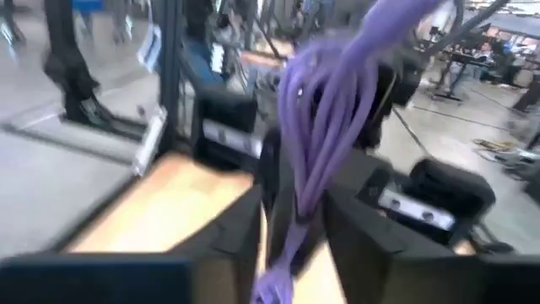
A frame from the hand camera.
Prompt: Which one is farther, camera-wise: the spot at pixel (499, 236) or the spot at pixel (368, 235)?
Response: The spot at pixel (499, 236)

Prompt: Which one is farther, camera-wise: the spot at pixel (37, 87) or the spot at pixel (466, 55)?
Response: The spot at pixel (466, 55)

Prompt: Which one is farther, camera-wise: the spot at pixel (101, 159) or the spot at pixel (67, 93)?
Response: The spot at pixel (101, 159)

